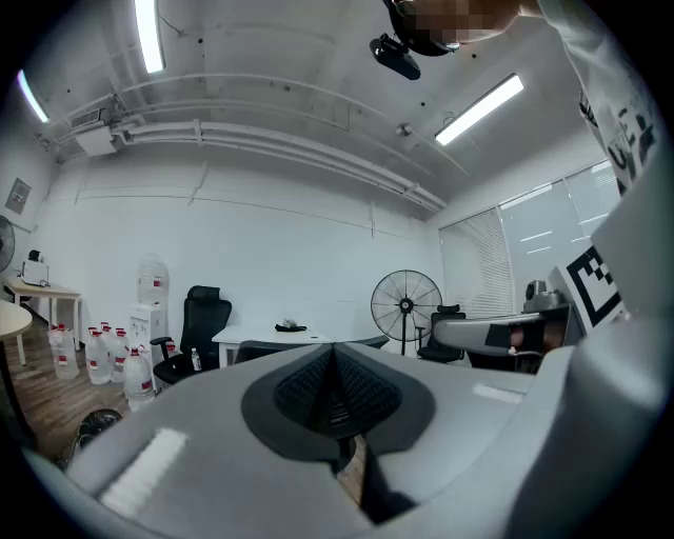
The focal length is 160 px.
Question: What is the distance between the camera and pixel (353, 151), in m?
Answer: 2.590 m

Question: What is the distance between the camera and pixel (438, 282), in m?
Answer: 2.648 m

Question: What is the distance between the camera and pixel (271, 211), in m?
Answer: 1.853 m

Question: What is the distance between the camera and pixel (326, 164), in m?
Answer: 1.882 m

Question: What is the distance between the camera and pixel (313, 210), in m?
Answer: 2.087 m

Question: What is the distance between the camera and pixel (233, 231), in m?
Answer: 1.630 m

